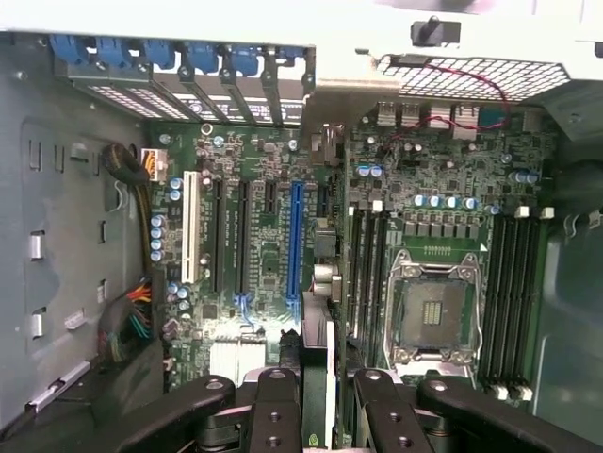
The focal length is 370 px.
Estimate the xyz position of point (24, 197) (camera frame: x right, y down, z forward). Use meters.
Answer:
(-0.126, -0.015, 0.167)

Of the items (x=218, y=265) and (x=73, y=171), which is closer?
(x=73, y=171)

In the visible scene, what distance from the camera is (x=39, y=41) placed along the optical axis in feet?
0.553

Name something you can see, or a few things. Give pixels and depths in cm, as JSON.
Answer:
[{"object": "gpu", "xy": [316, 368], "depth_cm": 12.5}, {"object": "motherboard", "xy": [272, 227], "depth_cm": 29.7}]

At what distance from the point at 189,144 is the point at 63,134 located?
4.16 inches

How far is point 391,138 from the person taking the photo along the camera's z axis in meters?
0.290

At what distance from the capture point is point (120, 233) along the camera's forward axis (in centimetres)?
26.0

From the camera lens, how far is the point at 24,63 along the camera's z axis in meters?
0.163

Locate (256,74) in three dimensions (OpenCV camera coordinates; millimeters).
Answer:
(-21, -75, 177)

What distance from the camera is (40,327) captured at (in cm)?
17.9

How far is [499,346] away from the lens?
306 millimetres

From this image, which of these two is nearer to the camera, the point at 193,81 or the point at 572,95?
the point at 193,81

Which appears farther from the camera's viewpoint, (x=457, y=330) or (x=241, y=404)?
(x=457, y=330)

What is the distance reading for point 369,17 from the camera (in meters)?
0.139

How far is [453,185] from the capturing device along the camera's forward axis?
0.295 metres

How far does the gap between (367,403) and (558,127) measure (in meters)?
0.301

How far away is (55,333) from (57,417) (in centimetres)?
4.1

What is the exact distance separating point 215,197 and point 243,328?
108 millimetres
